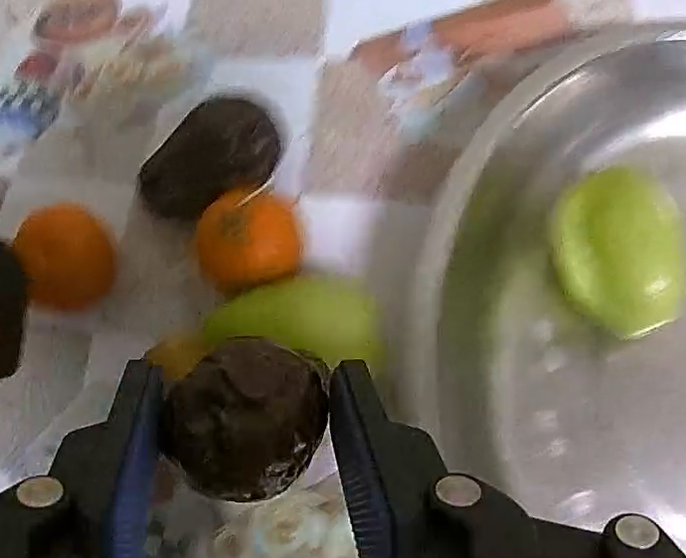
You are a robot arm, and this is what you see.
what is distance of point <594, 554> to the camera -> I'd estimate 7.8 cm.
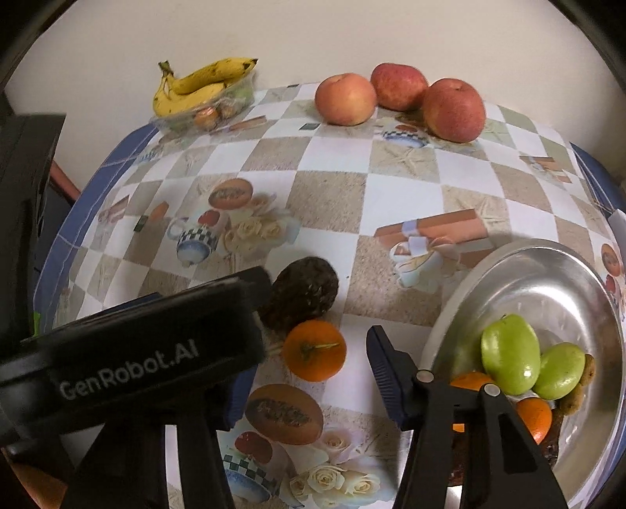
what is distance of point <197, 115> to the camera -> I'd estimate 28.6 cm.
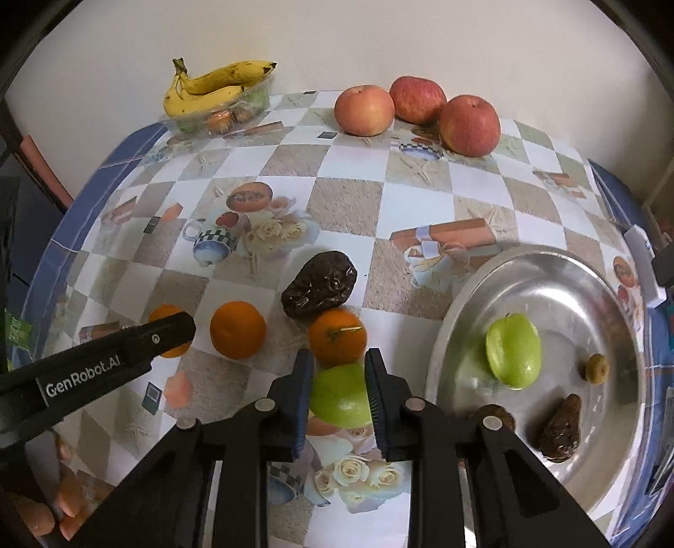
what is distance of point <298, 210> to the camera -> I'd estimate 22.9 cm.
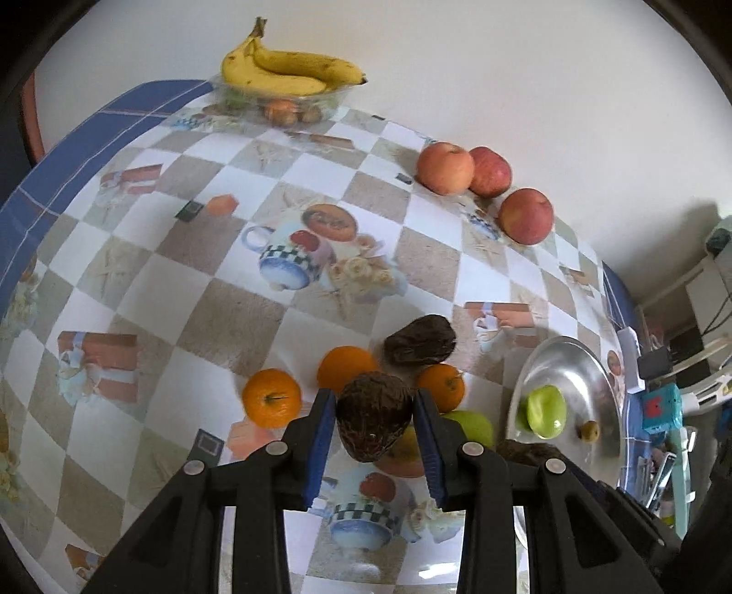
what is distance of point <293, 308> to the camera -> I'd estimate 20.5 cm.
